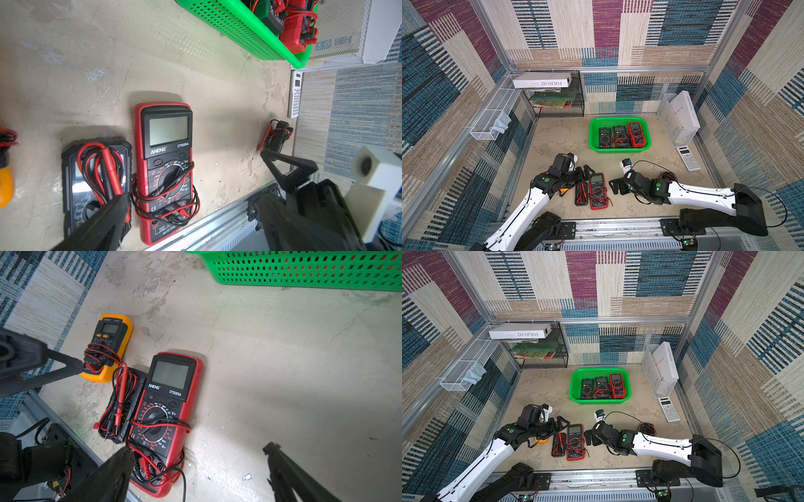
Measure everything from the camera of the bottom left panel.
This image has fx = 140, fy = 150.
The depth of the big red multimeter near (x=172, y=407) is 20.6 centimeters.
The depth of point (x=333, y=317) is 18.5 centimeters.
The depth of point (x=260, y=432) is 18.4 centimeters.
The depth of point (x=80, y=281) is 49.3 centimeters.
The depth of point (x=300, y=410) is 17.4 centimeters.
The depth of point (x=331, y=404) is 16.4 centimeters.
